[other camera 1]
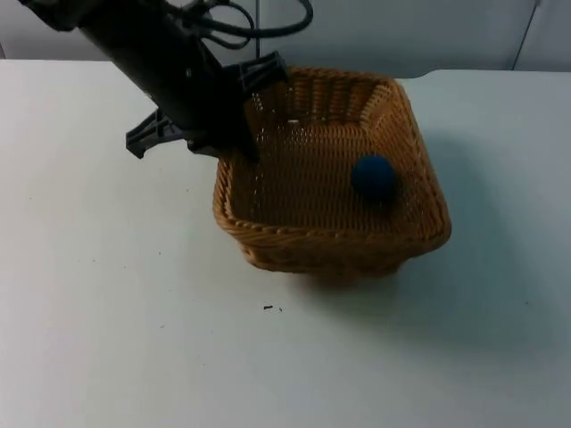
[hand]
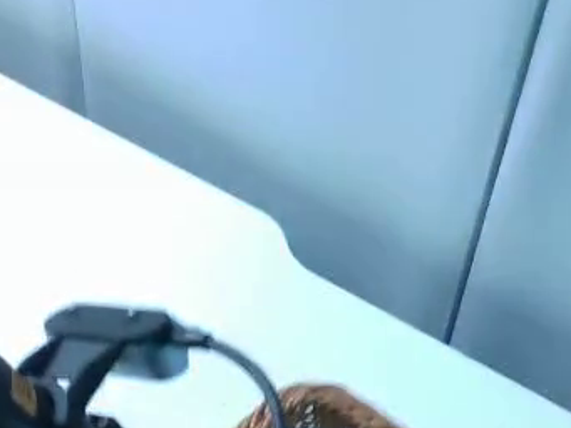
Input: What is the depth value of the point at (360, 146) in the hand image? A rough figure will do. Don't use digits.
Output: Seventy-three centimetres.
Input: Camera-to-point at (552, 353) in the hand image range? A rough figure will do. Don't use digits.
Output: Seventy-three centimetres.
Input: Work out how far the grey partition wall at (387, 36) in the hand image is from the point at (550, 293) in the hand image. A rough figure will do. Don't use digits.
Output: Twenty-one centimetres.
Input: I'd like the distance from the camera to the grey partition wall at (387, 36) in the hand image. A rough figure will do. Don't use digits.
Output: Sixty-six centimetres.
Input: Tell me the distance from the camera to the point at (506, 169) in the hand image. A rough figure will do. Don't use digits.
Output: Sixty-six centimetres.
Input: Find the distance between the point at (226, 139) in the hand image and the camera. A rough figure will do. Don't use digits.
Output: Eighty-two centimetres.
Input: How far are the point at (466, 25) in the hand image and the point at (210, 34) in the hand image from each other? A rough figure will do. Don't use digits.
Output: Twenty-two centimetres.
